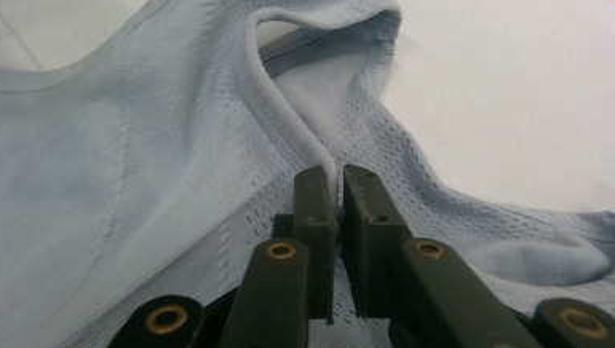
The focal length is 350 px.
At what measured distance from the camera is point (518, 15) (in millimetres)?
214

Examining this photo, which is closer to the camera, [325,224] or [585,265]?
[325,224]

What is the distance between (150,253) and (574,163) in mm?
187

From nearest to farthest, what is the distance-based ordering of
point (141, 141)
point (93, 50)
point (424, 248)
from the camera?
point (424, 248)
point (141, 141)
point (93, 50)

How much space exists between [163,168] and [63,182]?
36mm

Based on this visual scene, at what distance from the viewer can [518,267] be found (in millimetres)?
111

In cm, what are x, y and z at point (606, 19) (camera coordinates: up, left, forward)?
(9.5, -18.4, 21.7)

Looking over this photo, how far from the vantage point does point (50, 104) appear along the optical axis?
0.151 metres

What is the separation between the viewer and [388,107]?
0.173m

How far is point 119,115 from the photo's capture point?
0.139 meters

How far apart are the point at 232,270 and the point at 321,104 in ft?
0.300

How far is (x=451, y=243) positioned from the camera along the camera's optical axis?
124 millimetres

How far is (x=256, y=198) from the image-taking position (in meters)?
0.117

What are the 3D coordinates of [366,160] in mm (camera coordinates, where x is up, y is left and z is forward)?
(6, -24, 144)

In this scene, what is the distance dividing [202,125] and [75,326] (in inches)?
3.03

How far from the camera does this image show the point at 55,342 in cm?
9.3

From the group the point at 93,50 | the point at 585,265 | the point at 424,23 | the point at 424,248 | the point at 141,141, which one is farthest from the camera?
the point at 424,23

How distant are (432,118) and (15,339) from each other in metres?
0.178

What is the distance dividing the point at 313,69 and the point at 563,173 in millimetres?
128

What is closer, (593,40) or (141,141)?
(141,141)

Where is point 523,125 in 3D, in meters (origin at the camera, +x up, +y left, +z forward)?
(0.024, -0.108, 0.175)

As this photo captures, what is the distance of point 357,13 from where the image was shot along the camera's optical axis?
0.501 ft
